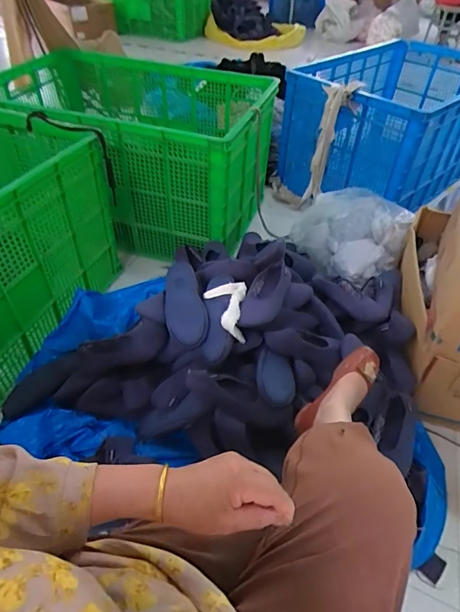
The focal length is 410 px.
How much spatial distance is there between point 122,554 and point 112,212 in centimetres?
120.6

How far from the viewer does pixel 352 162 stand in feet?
6.458

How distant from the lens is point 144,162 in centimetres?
139.4

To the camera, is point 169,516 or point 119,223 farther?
point 119,223

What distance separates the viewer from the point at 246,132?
139.1 cm

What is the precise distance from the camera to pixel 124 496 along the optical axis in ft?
1.317

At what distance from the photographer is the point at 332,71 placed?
2043 mm

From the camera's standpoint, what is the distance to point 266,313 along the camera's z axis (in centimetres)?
100.4

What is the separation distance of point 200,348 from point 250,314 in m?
0.149

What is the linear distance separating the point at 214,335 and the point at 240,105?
1.431m

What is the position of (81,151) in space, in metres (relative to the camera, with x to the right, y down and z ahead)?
(-0.426, -0.443, 1.169)

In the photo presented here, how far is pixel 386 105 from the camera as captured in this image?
5.277 feet

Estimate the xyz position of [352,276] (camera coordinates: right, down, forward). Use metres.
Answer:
(0.441, -0.106, 1.465)

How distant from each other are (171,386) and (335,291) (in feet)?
1.949

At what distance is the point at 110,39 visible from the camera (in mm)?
2402

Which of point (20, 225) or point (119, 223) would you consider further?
point (119, 223)

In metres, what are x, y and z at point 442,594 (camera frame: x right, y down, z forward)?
(0.460, 0.628, 0.883)

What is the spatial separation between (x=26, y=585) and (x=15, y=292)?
96.9 cm

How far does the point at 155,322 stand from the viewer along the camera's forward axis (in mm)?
1041

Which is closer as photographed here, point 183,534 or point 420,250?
point 183,534

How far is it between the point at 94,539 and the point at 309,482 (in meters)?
0.258

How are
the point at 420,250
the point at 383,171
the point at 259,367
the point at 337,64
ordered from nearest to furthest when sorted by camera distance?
the point at 259,367 < the point at 420,250 < the point at 383,171 < the point at 337,64

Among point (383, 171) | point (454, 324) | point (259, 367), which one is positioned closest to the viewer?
point (454, 324)
